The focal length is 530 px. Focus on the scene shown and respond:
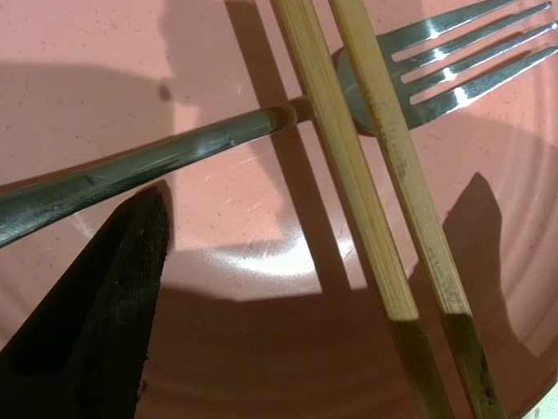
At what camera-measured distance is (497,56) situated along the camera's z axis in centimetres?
13.7

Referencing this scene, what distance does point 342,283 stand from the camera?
0.136m

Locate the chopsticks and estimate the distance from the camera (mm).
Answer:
(368, 202), 107 mm

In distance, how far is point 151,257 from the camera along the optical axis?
10.7cm

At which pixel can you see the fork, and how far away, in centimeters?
(65, 190), 11.2 centimeters

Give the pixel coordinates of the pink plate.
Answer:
[26,52]

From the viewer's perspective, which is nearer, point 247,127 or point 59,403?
point 59,403

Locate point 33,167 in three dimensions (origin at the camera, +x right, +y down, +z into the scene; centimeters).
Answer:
(-5.7, -1.0, 13.0)

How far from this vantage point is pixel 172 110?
0.443 ft

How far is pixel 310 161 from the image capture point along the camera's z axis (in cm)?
13.7

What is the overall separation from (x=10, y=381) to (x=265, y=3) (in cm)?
10.4

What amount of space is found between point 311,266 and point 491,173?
55mm

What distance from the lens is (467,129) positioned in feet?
0.457

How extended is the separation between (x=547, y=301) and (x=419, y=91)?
0.064 metres

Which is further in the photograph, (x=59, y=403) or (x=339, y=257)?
(x=339, y=257)

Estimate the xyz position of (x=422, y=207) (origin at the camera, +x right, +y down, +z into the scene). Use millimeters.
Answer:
(31, -1, 110)

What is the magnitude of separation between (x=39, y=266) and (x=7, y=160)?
0.026m

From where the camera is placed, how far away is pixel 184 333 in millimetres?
131

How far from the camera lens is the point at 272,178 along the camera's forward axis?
0.136 meters

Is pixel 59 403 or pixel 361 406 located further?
pixel 361 406
